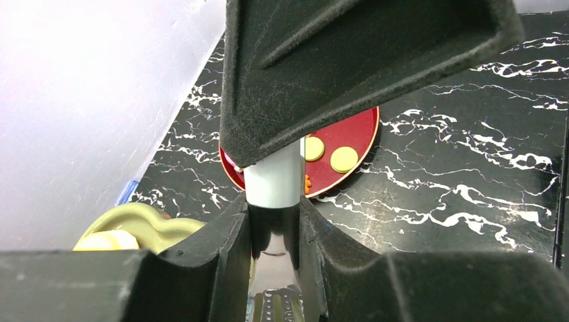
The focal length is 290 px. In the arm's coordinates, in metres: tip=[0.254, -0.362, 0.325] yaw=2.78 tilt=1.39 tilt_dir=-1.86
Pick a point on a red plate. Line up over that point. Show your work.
Red plate: pixel (352, 132)
Where the gripper would land: (353, 275)
Error right in the image ≈ 0.025 m
Error up in the image ≈ 0.228 m
Image right, in the arm's axes = (cos(yaw), sin(yaw)) = (cos(2.78), sin(2.78)) = (-0.935, 0.354)
Image up, in the arm's axes = (-sin(yaw), cos(yaw)) = (-0.354, -0.935)
Move = error right × image right + error up × image up = 0.025 × (-0.935, 0.354) + 0.228 × (-0.354, -0.935) = (-0.104, -0.204) m
New position = tip + move = (0.254, -0.362) + (-0.104, -0.204) = (0.150, -0.566) m
Length of the move = √((-0.104)² + (-0.204)²) = 0.229 m
Lined up already (within 0.02 m)? 0.229 ≥ 0.02, so no
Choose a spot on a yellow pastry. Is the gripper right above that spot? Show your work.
Yellow pastry: pixel (344, 157)
Where the gripper would land: (353, 275)
Error right in the image ≈ 0.007 m (as if seen from straight overhead; perspective puts the point's pixel left of the landing spot)
Error up in the image ≈ 0.178 m
Image right, in the arm's axes = (cos(yaw), sin(yaw)) = (cos(2.78), sin(2.78)) = (-0.935, 0.354)
Image up, in the arm's axes = (-sin(yaw), cos(yaw)) = (-0.354, -0.935)
Move = error right × image right + error up × image up = 0.007 × (-0.935, 0.354) + 0.178 × (-0.354, -0.935) = (-0.070, -0.164) m
New position = tip + move = (0.254, -0.362) + (-0.070, -0.164) = (0.184, -0.526) m
Length of the move = √((-0.070)² + (-0.164)²) = 0.178 m
Lined up (within 0.02 m)? 0.178 ≥ 0.02, so no
